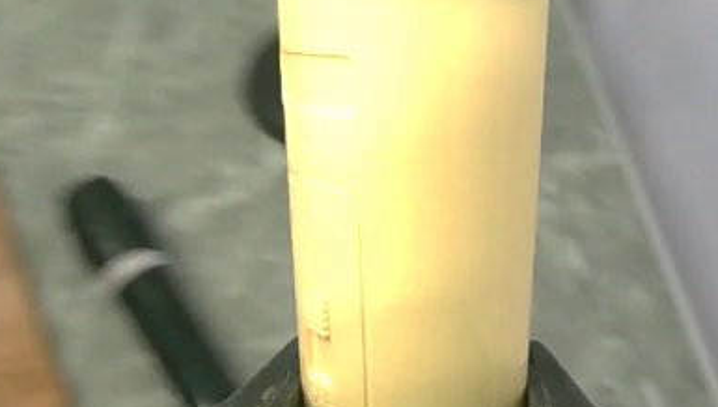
camera distance: pixel [303, 344] less than pixel [592, 163]? (Y/N)
Y
From this vantage point, how far off is pixel [549, 387]?
10.9 cm
Depth-wise, which is further back, pixel [17, 327] or the cream microphone @ [411, 180]?
pixel [17, 327]
Is pixel [334, 182] or pixel [55, 189] the nearer one?
pixel [334, 182]
Distance of pixel [314, 379] from the lens?
10.8 cm
